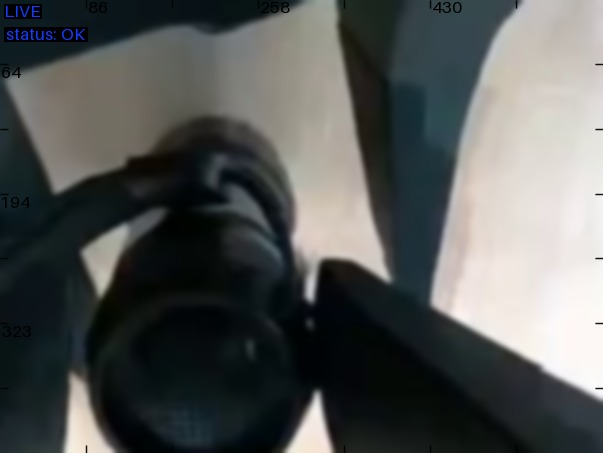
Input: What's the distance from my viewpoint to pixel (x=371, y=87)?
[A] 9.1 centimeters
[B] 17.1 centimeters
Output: [B]
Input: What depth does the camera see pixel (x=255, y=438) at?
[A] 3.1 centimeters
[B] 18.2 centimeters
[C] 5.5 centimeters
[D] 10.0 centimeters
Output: [D]
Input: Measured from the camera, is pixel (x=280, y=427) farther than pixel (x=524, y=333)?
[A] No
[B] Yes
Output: [A]
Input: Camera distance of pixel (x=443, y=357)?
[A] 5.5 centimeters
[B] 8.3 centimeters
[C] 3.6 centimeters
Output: [B]
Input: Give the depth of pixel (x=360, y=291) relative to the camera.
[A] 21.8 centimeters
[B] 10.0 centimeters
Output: [B]
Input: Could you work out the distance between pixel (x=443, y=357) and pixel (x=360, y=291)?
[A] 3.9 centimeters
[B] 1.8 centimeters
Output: [B]
